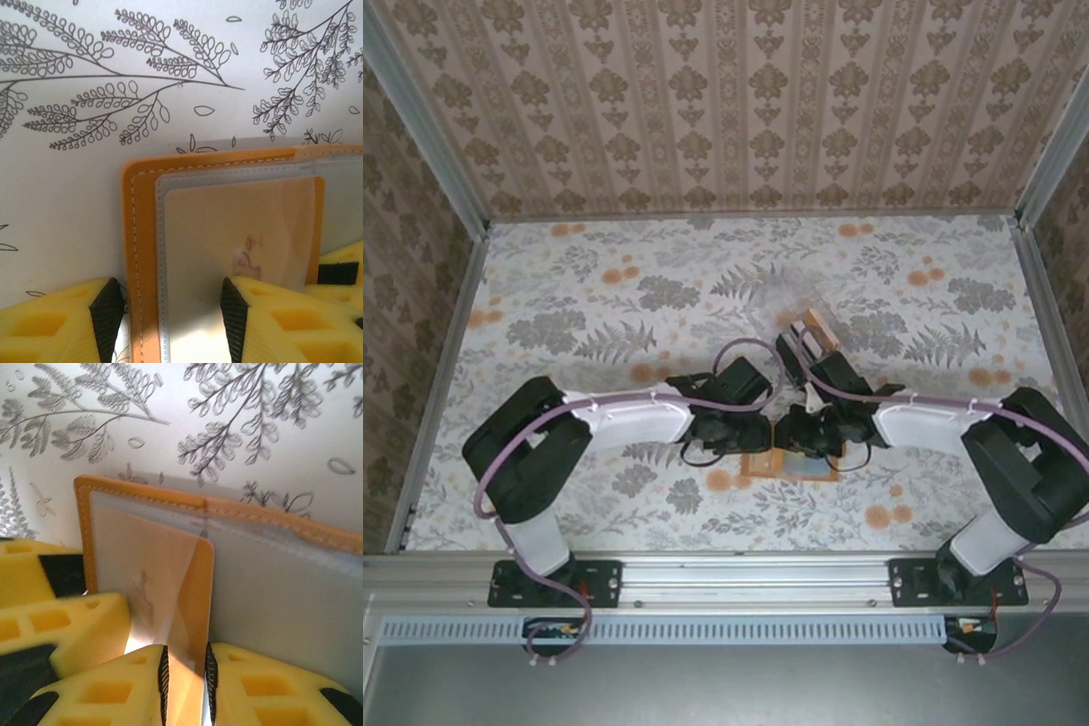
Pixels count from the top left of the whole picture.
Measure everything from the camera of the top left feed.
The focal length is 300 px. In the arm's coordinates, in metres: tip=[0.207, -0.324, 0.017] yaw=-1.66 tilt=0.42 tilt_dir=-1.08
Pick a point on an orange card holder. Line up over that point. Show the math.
Orange card holder: at (141, 227)
Where the gripper would land: (170, 289)
Gap right in the image ≈ -0.009 m
Gap up in the image ≈ 0.023 m
Image right, in the arm's axes = (cos(yaw), sin(yaw)) = (cos(-1.66), sin(-1.66)) = (-0.089, -0.996)
Image up, in the arm's axes = (-sin(yaw), cos(yaw)) = (0.996, -0.089)
Move = gap right × image right + gap up × image up = -0.009 × (-0.089, -0.996) + 0.023 × (0.996, -0.089) = (0.024, 0.007) m
Goal = tip + move = (0.207, -0.324) + (0.024, 0.007) = (0.231, -0.317) m
Distance to move = √(0.024² + 0.007²) = 0.025 m
Lined up already (within 0.02 m)? 0.025 ≥ 0.02, so no
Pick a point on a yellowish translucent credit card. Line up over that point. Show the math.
Yellowish translucent credit card: at (245, 227)
Where the gripper would land: (170, 289)
Gap right in the image ≈ 0.025 m
Gap up in the image ≈ 0.018 m
Image right, in the arm's axes = (cos(yaw), sin(yaw)) = (cos(-1.66), sin(-1.66)) = (-0.089, -0.996)
Image up, in the arm's axes = (-sin(yaw), cos(yaw)) = (0.996, -0.089)
Move = gap right × image right + gap up × image up = 0.025 × (-0.089, -0.996) + 0.018 × (0.996, -0.089) = (0.016, -0.027) m
Goal = tip + move = (0.207, -0.324) + (0.016, -0.027) = (0.223, -0.351) m
Distance to move = √(0.016² + (-0.027)²) = 0.031 m
Lined up already (within 0.02 m)? 0.031 ≥ 0.02, so no
